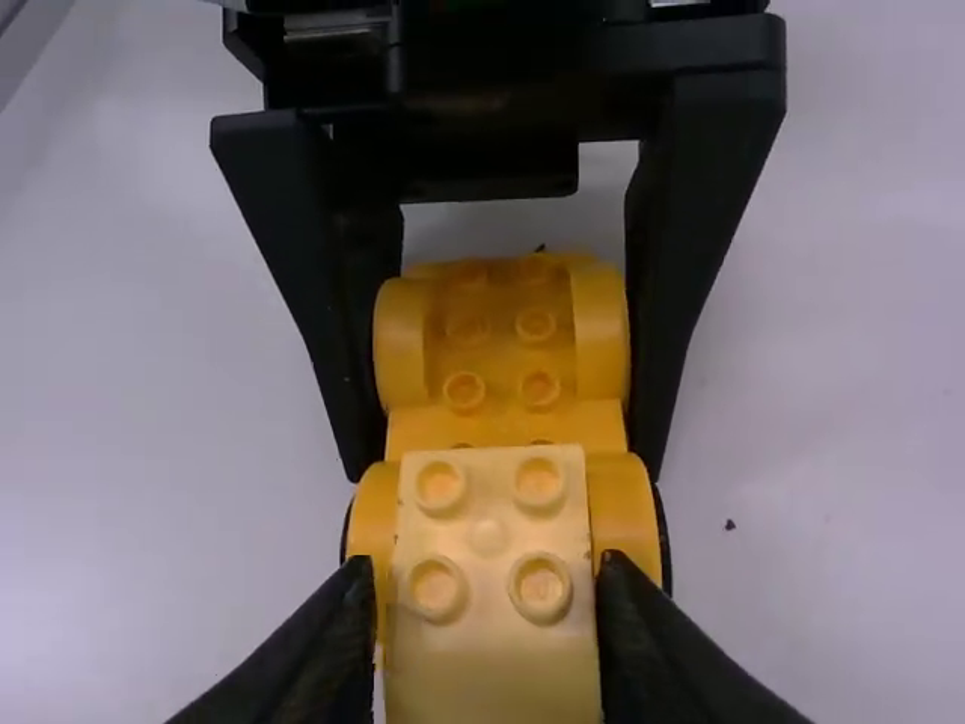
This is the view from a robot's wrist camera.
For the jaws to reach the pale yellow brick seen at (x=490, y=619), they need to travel 0.0 cm to the right, 0.1 cm down and 0.6 cm back.
